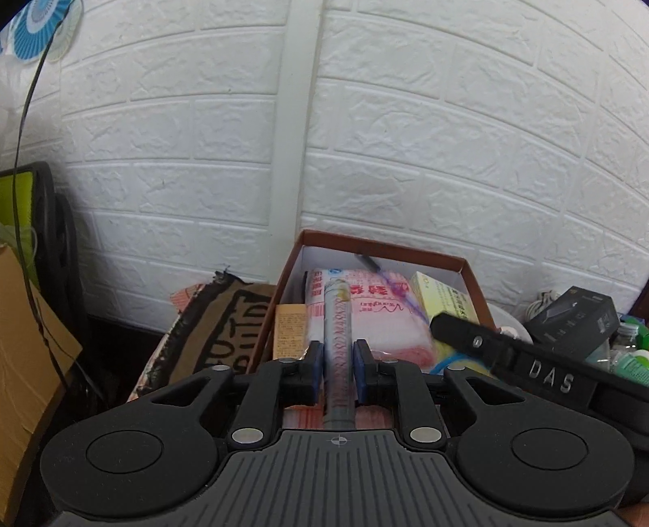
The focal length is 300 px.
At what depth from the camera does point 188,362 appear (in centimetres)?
28.0

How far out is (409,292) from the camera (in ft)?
0.781

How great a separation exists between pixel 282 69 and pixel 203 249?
0.246 m

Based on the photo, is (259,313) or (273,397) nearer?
(273,397)

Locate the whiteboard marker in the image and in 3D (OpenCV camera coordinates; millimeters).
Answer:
(337, 337), at (0, 29, 142)

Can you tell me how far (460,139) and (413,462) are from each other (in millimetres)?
309

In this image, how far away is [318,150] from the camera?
0.295m

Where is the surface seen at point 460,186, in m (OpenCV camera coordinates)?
(0.136, -0.099, 0.307)

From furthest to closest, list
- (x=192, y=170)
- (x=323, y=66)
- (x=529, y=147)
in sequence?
(x=192, y=170) > (x=529, y=147) > (x=323, y=66)

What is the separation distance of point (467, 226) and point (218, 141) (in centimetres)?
30.0

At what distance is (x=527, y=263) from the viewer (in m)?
0.357

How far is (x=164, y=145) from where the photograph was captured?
0.292 metres

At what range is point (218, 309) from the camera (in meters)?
0.348

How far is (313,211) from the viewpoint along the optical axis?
33.6 centimetres

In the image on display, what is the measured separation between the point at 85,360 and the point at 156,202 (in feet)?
0.937

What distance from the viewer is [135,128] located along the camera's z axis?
0.908 ft

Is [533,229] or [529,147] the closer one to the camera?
[529,147]

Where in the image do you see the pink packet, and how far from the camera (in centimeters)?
(365,312), 20.6 centimeters

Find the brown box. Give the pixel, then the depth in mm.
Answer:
(377, 246), 313 mm

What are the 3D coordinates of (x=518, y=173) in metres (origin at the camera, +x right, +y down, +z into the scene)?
(0.207, -0.117, 0.289)
